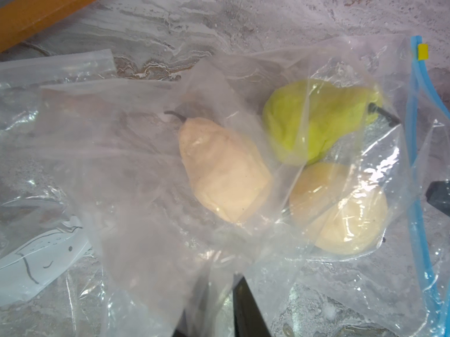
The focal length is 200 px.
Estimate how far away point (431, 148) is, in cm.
22.3
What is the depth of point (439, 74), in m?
0.21
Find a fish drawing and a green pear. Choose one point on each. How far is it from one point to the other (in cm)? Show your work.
Fish drawing: at (13, 278), depth ≈ 19.7 cm
Green pear: at (337, 106), depth ≈ 15.3 cm
Offset across the image ≈ 33.2 cm
Depth offset = 19.7 - 15.3 = 4.4 cm
Distance = sqrt(offset across the image^2 + depth offset^2) = sqrt(33.2^2 + 4.4^2) = 33.5 cm
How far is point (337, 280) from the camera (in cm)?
23.6
